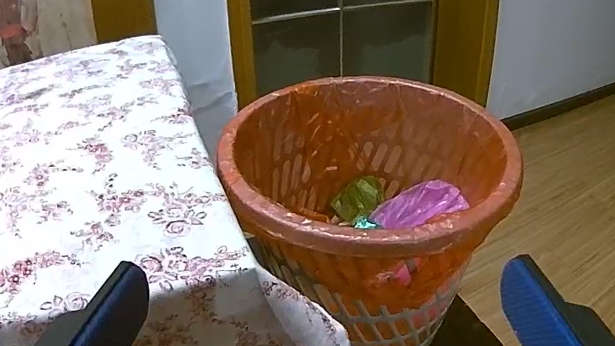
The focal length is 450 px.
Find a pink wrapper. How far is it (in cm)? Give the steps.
Position in the image: (429, 199)
Edges: (373, 220), (459, 190)
Size in the image = sqrt((459 - 373)**2 + (220 - 190)**2) = 91 px
Actual size ~ 10.2 cm
Distance = focal length * actual size / size in the image = 450 * 10.2 / 91 = 50.4 cm
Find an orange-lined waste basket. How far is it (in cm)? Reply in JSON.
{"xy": [285, 156], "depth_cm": 51.2}
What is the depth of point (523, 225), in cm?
139.9
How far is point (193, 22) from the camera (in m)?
1.126
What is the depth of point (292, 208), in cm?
53.8
